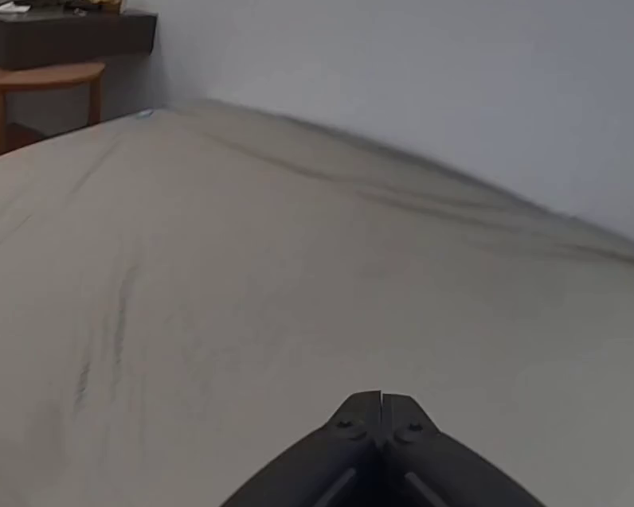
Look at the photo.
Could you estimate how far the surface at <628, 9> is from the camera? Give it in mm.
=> Measured from the camera, the surface at <628, 9> is 889mm away.
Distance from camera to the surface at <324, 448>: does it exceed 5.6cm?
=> yes
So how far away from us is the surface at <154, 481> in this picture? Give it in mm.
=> Along the camera's viewing axis, the surface at <154, 481> is 378mm out.
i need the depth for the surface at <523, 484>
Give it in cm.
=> In this image, the depth of the surface at <523, 484> is roughly 43.0cm.
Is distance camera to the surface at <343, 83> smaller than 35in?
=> no
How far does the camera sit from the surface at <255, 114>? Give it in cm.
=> The surface at <255, 114> is at a depth of 139.6cm.
